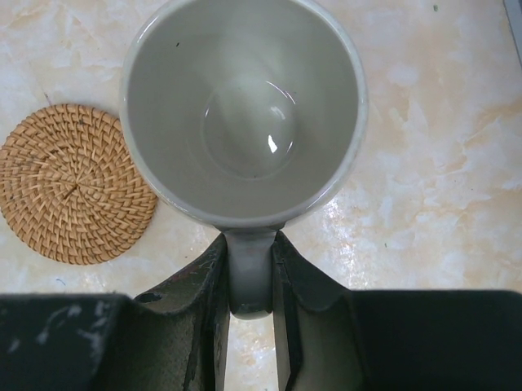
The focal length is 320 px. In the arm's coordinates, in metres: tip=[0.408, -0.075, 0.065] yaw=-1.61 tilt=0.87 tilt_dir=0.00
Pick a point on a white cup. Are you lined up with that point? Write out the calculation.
White cup: pixel (243, 112)
Going straight down, the gripper lands at: (252, 241)
Error right in the image ≈ -0.006 m
Error up in the image ≈ 0.065 m
Image right, in the arm's axes = (cos(yaw), sin(yaw)) = (cos(-1.61), sin(-1.61)) = (-0.039, -0.999)
Image up, in the arm's axes = (-sin(yaw), cos(yaw)) = (0.999, -0.039)
Move = error right × image right + error up × image up = -0.006 × (-0.039, -0.999) + 0.065 × (0.999, -0.039) = (0.065, 0.003) m
Goal = tip + move = (0.408, -0.075) + (0.065, 0.003) = (0.473, -0.072) m
Distance to move = √(0.065² + 0.003²) = 0.065 m
Lined up (within 0.02 m)? 0.065 ≥ 0.02, so no
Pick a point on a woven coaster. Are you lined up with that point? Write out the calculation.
Woven coaster: pixel (77, 201)
Going straight down, the gripper lands at: (252, 241)
Error right in the image ≈ -0.111 m
Error up in the image ≈ 0.018 m
Image right, in the arm's axes = (cos(yaw), sin(yaw)) = (cos(-1.61), sin(-1.61)) = (-0.039, -0.999)
Image up, in the arm's axes = (-sin(yaw), cos(yaw)) = (0.999, -0.039)
Move = error right × image right + error up × image up = -0.111 × (-0.039, -0.999) + 0.018 × (0.999, -0.039) = (0.022, 0.110) m
Goal = tip + move = (0.408, -0.075) + (0.022, 0.110) = (0.430, 0.035) m
Distance to move = √(0.022² + 0.110²) = 0.112 m
Lined up (within 0.02 m)? 0.112 ≥ 0.02, so no
